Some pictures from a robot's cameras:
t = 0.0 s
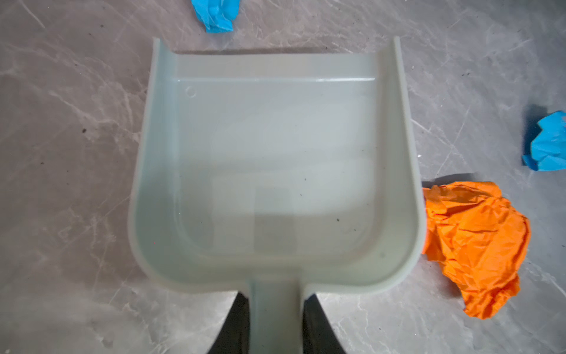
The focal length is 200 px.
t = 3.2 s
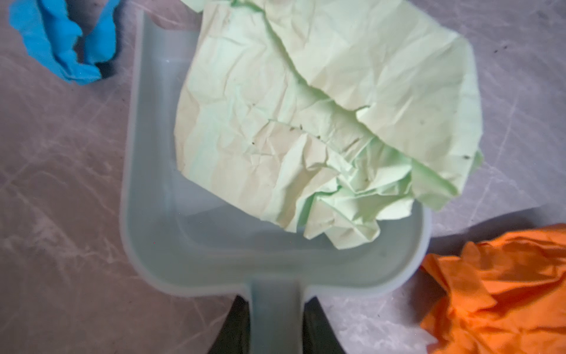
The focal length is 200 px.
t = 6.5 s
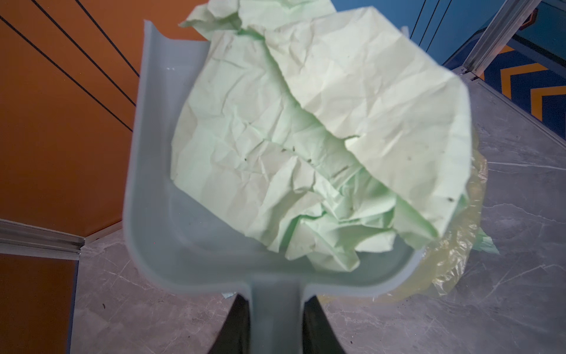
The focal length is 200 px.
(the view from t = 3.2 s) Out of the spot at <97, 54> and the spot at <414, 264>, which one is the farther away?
The spot at <97, 54>.
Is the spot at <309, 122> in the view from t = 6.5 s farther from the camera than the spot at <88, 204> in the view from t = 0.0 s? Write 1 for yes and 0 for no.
0
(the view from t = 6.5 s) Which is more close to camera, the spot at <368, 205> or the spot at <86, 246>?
The spot at <368, 205>.
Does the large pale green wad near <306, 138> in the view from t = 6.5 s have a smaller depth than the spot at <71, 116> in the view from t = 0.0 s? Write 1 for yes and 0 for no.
1
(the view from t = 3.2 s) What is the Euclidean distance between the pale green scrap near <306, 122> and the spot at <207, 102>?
4.3 centimetres.
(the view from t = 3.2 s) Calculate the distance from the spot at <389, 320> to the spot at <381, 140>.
9.0 centimetres.
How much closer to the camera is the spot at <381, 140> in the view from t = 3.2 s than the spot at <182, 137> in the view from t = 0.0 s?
3.4 centimetres.
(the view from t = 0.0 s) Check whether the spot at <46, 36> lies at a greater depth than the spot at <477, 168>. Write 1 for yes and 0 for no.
0
